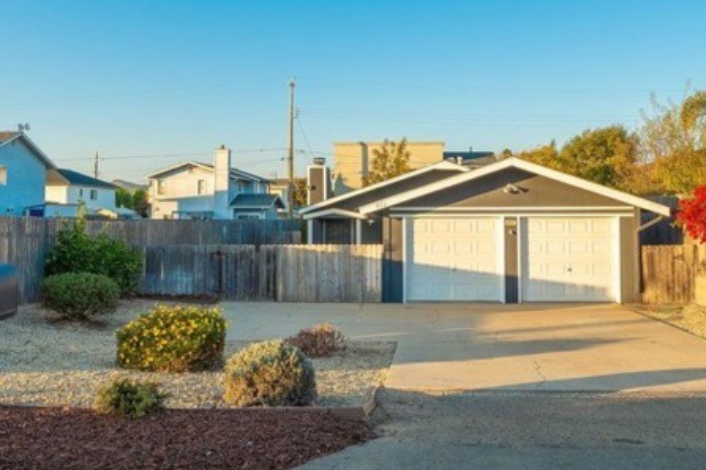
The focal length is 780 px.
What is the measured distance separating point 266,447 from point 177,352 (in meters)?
3.69

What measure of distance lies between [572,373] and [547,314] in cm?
643

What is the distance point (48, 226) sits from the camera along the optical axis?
54.4 feet

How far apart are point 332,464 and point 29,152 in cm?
4087

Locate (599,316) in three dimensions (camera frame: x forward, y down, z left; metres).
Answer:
(15.62, 1.61, -4.93)

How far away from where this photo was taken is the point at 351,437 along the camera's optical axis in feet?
20.7

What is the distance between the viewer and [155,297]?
1878 cm

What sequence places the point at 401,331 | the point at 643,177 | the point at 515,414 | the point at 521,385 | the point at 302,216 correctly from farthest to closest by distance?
1. the point at 643,177
2. the point at 302,216
3. the point at 401,331
4. the point at 521,385
5. the point at 515,414

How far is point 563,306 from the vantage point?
17313 millimetres

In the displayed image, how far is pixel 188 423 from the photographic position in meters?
6.50

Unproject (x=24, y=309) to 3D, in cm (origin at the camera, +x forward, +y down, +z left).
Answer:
(1491, 138, 615)

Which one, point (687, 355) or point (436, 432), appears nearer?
point (436, 432)

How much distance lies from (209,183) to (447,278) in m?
37.8

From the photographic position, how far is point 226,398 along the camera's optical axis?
7.44m

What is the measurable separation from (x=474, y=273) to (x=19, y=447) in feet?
44.1

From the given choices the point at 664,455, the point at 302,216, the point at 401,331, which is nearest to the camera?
the point at 664,455

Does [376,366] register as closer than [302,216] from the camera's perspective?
Yes

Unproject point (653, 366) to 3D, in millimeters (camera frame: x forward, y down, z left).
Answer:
(10094, 1683, -3863)

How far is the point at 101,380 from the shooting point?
28.8 ft

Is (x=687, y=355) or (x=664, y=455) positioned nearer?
(x=664, y=455)

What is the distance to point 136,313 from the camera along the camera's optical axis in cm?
1595

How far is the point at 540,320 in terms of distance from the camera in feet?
49.1

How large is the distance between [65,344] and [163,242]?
1165 cm
